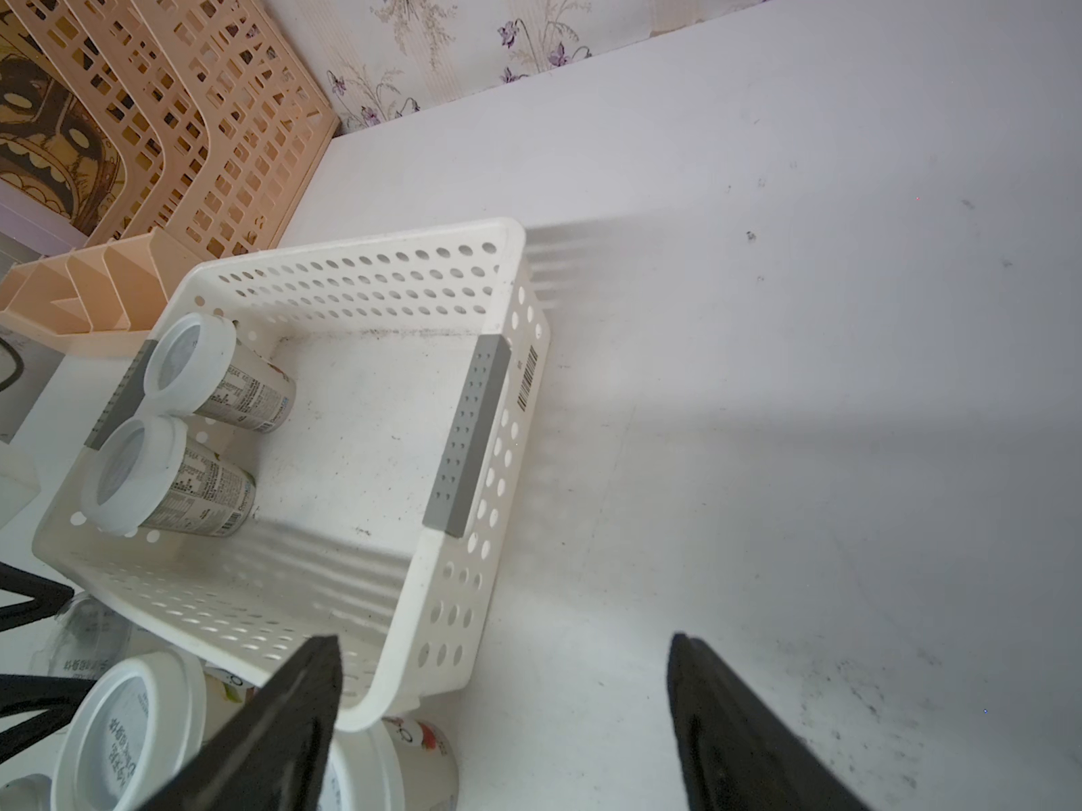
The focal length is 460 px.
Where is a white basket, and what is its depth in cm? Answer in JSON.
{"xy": [370, 319], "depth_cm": 34.9}
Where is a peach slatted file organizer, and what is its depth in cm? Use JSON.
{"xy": [86, 299], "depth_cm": 47.8}
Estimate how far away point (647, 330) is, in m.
0.263
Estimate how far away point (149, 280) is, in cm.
44.4
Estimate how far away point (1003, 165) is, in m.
0.222
